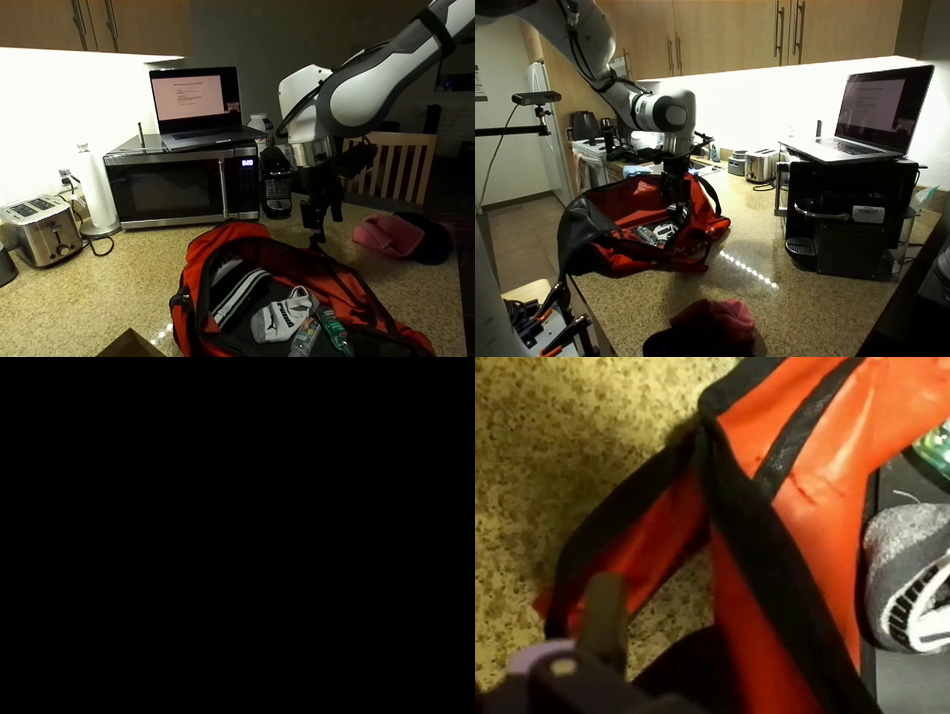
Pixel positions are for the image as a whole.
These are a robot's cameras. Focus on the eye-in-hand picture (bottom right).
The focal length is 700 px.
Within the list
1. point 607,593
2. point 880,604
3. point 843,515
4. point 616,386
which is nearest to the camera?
point 607,593

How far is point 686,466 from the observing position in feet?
1.013

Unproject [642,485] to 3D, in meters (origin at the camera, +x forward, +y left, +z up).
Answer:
(0.311, 0.032, 0.022)

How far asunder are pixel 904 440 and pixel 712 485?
0.092 metres

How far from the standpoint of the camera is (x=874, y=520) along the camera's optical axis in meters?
0.320

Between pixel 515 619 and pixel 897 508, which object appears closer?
pixel 897 508

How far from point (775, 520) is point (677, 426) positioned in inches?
4.07

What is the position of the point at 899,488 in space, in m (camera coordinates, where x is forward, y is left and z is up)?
(0.324, -0.086, 0.022)

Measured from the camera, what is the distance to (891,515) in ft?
1.038

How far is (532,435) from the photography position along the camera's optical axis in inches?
13.10

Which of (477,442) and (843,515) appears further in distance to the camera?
(477,442)

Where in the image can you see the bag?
(902, 412)

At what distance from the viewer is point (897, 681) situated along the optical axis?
341mm

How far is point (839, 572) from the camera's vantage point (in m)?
0.292

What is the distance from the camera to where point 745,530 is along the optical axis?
9.86 inches

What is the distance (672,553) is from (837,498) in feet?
0.262

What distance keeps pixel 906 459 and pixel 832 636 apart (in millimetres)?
113

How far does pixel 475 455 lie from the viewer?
33.4cm
